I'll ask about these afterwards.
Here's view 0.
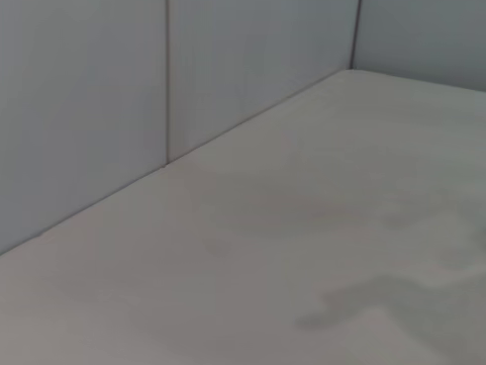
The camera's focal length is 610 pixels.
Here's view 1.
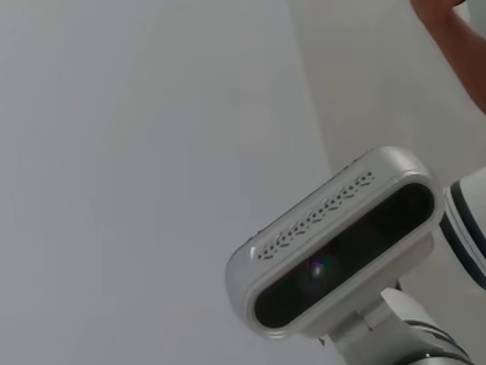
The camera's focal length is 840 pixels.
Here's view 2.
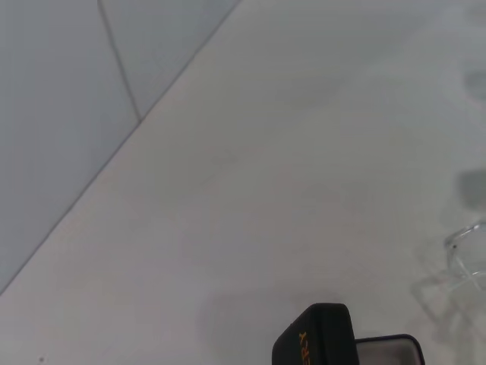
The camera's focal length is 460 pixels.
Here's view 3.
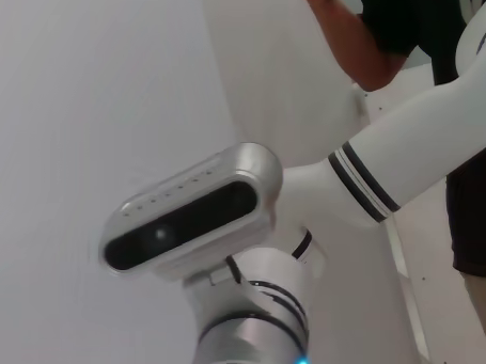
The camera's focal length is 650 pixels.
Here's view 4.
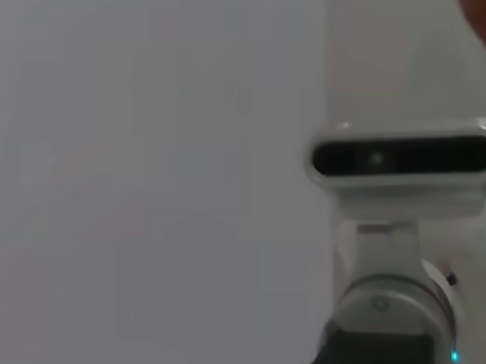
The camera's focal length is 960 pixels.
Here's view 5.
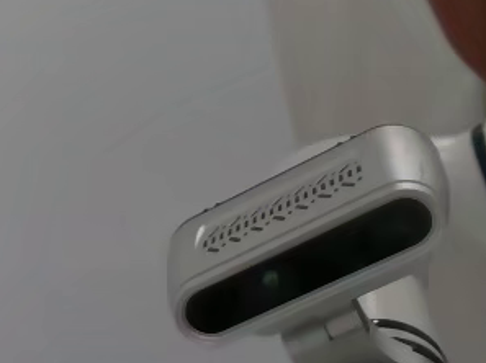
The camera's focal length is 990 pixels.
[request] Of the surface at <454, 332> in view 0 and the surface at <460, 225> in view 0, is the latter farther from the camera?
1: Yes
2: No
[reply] 1
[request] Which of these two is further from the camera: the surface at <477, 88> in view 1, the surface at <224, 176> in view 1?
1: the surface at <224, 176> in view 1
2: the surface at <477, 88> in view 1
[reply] 2
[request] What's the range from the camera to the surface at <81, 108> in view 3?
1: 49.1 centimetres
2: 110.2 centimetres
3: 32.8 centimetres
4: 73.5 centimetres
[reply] 4
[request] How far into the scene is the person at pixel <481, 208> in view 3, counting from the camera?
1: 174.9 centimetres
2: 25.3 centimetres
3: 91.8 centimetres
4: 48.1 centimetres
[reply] 3
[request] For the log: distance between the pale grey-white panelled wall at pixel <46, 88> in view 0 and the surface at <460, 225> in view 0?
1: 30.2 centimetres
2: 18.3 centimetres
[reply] 1
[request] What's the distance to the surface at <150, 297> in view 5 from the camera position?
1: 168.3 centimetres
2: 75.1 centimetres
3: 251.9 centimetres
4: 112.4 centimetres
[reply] 2
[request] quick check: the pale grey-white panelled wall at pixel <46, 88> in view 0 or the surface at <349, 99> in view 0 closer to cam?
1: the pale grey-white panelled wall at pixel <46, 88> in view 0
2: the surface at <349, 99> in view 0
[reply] 1
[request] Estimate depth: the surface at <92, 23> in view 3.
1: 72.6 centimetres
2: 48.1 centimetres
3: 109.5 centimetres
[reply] 1
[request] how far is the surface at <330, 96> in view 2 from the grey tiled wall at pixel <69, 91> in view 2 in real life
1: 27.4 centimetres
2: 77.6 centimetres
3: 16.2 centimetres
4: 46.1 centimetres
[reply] 1
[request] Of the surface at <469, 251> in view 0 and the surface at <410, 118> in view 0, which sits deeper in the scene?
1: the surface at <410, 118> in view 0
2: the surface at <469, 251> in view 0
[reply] 1
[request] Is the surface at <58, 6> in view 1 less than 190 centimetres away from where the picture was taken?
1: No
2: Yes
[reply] 2
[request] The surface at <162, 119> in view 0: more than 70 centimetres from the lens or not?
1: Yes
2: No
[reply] 2
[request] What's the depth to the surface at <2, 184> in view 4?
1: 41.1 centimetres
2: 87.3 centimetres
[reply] 2
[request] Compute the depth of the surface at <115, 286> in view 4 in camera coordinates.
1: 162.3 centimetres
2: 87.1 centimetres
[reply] 2
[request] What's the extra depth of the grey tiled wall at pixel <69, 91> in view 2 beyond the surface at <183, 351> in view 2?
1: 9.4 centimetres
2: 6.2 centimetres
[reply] 1
